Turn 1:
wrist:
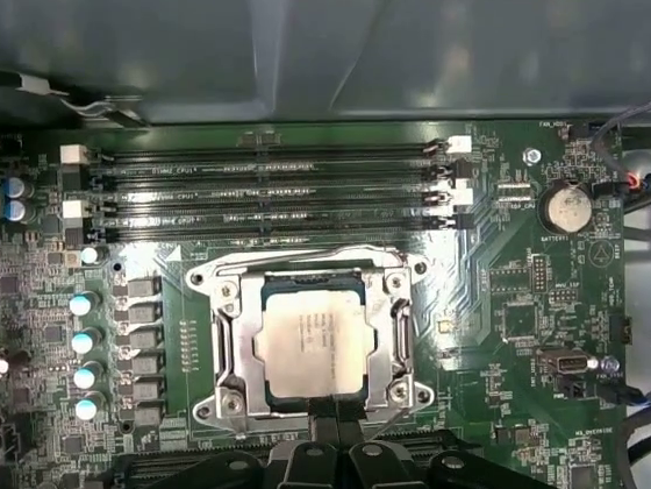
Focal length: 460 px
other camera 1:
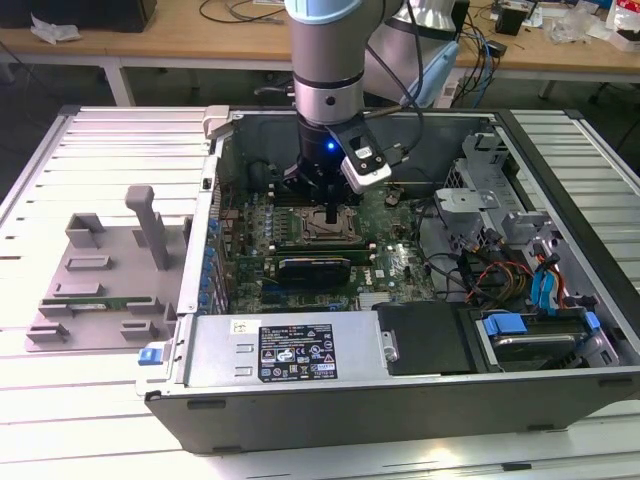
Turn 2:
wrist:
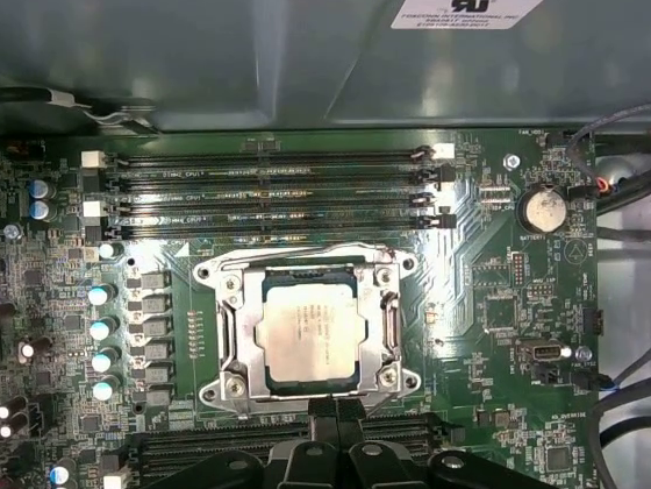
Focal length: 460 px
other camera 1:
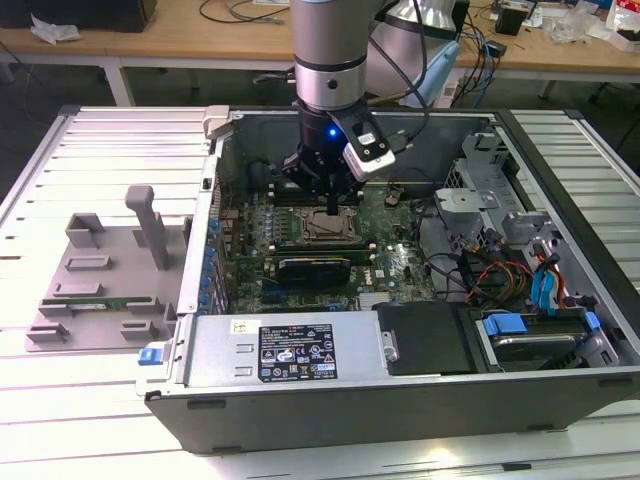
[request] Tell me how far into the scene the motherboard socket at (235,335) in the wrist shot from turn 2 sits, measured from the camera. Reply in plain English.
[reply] From the lens, the motherboard socket at (235,335) in the wrist shot from turn 2 is about 207 mm away.
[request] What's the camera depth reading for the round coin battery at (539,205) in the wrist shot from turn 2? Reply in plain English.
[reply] Looking through the camera, the round coin battery at (539,205) in the wrist shot from turn 2 is about 222 mm away.
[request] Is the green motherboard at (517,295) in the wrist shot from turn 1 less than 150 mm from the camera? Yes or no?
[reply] No.
